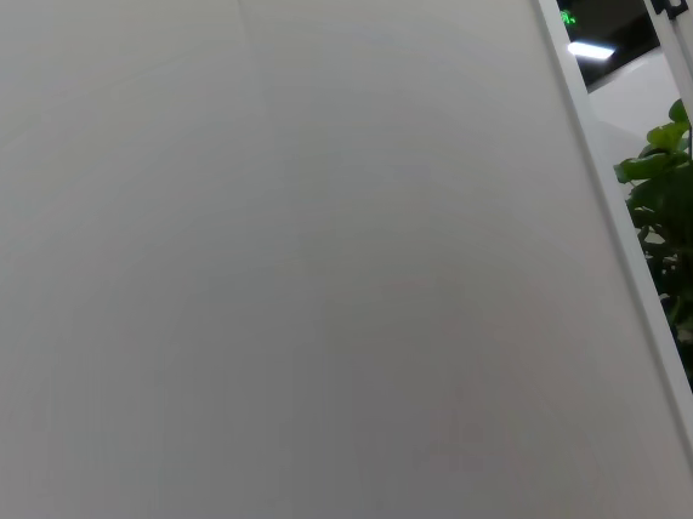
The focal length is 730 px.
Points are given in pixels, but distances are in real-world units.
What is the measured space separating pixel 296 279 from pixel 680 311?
149.6 cm

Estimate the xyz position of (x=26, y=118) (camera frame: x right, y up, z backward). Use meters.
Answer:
(-0.165, 0.073, -0.385)

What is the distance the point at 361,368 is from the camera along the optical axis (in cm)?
48.3

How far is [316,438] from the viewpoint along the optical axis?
1.478 ft

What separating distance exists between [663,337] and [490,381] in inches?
10.98

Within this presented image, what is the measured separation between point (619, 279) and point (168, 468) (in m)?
0.478

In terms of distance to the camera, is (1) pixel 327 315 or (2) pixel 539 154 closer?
(1) pixel 327 315

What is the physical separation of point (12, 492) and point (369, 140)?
31.8 cm

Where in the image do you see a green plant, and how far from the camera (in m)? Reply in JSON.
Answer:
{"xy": [691, 251], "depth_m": 1.703}

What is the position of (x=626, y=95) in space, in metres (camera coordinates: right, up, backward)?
(1.072, 0.629, -2.812)

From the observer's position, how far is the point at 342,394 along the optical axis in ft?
1.539

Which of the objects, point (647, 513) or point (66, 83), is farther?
point (647, 513)

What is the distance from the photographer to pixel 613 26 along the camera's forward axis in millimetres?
3027

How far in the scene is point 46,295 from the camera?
37.3 centimetres

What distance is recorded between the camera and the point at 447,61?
0.606 m

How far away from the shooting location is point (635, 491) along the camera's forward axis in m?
0.645

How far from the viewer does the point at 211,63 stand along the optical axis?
1.513ft

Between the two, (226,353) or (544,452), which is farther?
(544,452)
